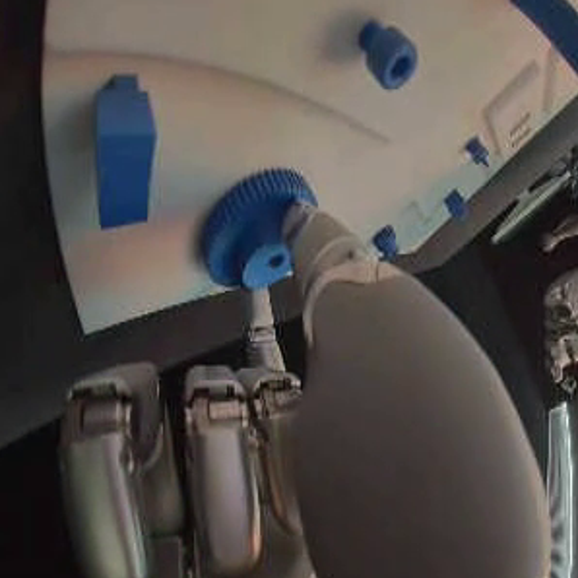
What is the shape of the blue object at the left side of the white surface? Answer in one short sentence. It is a rectangular block with a small tab at one end.
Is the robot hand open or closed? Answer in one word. Closed
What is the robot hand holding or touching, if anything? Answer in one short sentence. It is gripping a blue gear with its fingertips.
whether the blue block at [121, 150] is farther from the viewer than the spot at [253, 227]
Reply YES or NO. NO
